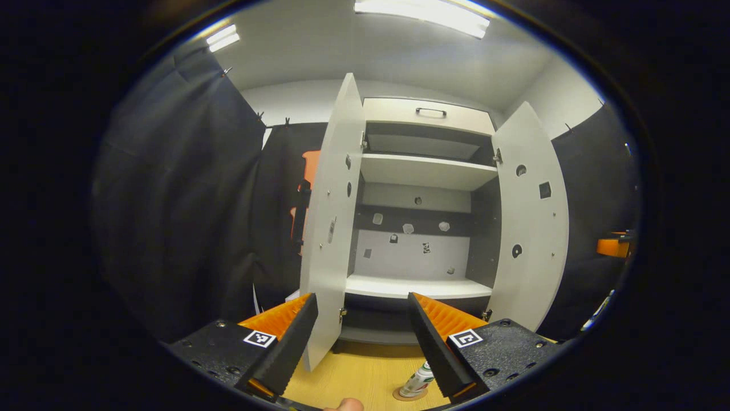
Tell me the distance from the camera to point [376, 230]. [inches] Round it. Answer in a sentence. Answer: The camera is separated from point [376, 230] by 30 inches.
Estimate how far from the lens point [496, 165] is. [inches] Round it. Answer in a sentence. Answer: The distance from the camera to point [496, 165] comes out to 20 inches.
Compute the norm of the vector from point [365, 75] to point [248, 192]. [inches] Round it. Answer in a sentence. Answer: The distance from point [365, 75] to point [248, 192] is 81 inches.
Need the closer of point [365, 75] and point [371, 321] to the camera. Answer in a sentence. Answer: Of point [365, 75] and point [371, 321], the camera is closer to point [371, 321].
At what distance from the camera does point [363, 264] appear? [inches] Round it. Answer in a sentence. Answer: The distance from the camera to point [363, 264] is 29 inches.
How far away from the viewer does point [248, 192] sit? [inches] Round it. Answer in a sentence. Answer: Point [248, 192] has a depth from the camera of 34 inches.
